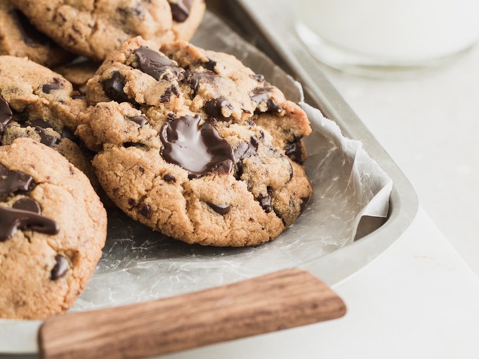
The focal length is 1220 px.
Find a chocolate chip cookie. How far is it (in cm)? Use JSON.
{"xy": [197, 144], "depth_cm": 41.8}
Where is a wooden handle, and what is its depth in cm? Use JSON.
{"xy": [183, 321], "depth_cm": 35.4}
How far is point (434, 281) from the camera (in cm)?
41.3
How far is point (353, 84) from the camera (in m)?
0.563
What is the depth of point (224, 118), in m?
0.426
